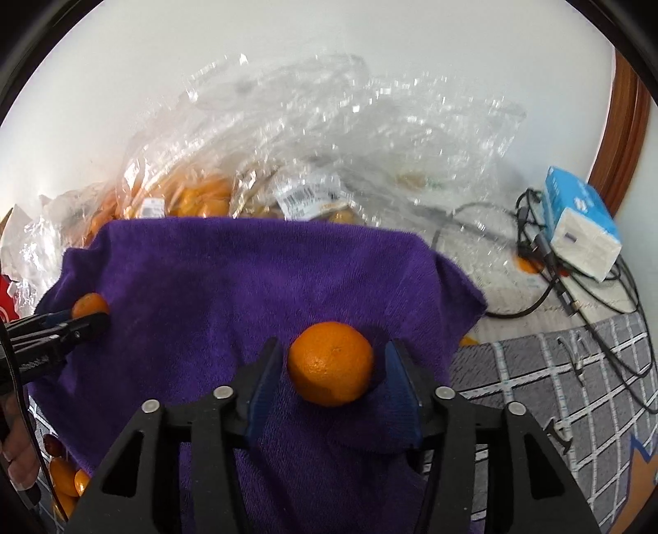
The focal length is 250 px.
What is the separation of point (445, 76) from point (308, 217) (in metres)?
0.231

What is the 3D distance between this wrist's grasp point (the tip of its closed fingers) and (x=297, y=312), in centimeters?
4.2

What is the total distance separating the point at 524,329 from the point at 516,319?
10mm

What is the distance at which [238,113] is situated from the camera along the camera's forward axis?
211 mm

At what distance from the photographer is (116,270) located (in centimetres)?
19.3

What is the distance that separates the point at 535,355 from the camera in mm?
125

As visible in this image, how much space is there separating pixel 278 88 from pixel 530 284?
0.999 feet

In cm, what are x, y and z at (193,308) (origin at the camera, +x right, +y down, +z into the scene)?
(-10.4, 2.2, 16.6)

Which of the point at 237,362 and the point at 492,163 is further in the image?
the point at 492,163

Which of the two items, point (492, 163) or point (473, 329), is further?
point (492, 163)

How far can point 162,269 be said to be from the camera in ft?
0.626

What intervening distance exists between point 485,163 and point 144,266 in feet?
1.133

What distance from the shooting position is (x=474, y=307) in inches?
5.86

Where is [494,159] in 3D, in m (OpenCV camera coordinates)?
(0.159, -0.119, 0.193)

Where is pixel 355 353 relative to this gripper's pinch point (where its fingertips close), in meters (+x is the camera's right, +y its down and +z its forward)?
(0.008, -0.007, -0.029)

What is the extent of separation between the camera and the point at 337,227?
165 millimetres

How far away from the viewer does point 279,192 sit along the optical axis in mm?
192

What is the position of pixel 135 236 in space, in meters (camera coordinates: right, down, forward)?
(-0.199, -0.043, 0.195)

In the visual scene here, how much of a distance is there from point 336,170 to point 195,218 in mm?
122

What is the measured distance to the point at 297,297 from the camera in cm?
16.7

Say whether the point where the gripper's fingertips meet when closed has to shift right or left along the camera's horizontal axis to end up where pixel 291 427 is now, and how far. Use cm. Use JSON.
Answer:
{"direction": "left", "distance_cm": 2.3}

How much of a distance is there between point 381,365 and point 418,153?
0.189m

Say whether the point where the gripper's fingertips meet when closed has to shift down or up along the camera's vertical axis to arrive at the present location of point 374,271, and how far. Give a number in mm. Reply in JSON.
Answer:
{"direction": "up", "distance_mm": 42}

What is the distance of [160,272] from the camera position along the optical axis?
18.9 cm

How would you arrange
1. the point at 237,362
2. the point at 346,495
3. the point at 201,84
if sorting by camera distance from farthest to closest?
the point at 201,84, the point at 237,362, the point at 346,495

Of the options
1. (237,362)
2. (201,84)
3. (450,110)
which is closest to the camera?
(237,362)

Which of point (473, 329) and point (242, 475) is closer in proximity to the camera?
point (242, 475)
